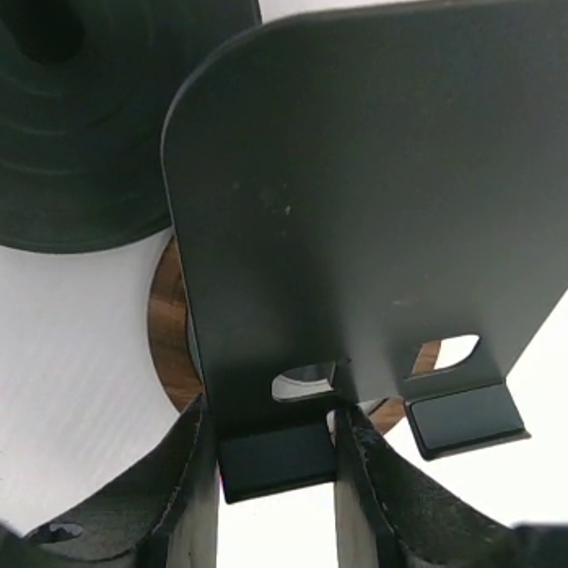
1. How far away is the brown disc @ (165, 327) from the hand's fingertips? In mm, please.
Approx. 54 mm
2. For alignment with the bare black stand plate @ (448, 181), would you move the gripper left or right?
Right
